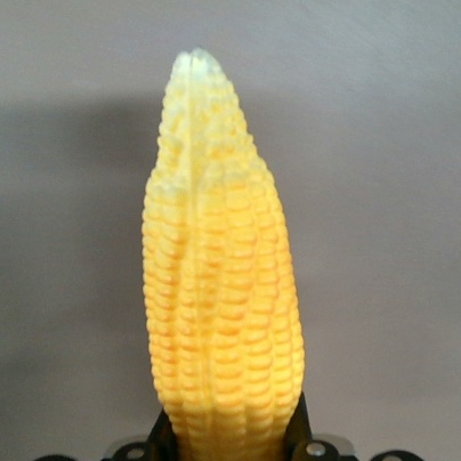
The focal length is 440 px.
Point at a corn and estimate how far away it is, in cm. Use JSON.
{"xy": [226, 347], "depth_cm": 11.6}
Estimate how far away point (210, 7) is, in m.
0.193
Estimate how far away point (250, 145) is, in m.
0.120
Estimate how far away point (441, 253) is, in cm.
24.0
